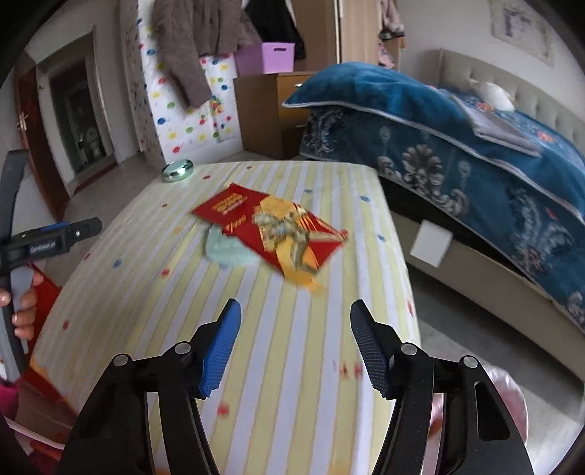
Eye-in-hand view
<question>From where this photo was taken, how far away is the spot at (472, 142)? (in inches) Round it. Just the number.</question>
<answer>10</answer>
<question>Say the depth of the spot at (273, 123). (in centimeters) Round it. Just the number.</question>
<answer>125</answer>
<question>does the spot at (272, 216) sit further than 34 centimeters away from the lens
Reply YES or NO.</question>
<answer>NO</answer>
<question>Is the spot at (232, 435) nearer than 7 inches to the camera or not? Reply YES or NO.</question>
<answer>YES</answer>
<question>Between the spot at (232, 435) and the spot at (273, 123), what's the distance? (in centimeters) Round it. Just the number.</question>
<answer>146</answer>
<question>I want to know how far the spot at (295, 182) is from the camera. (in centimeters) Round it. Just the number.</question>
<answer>34</answer>
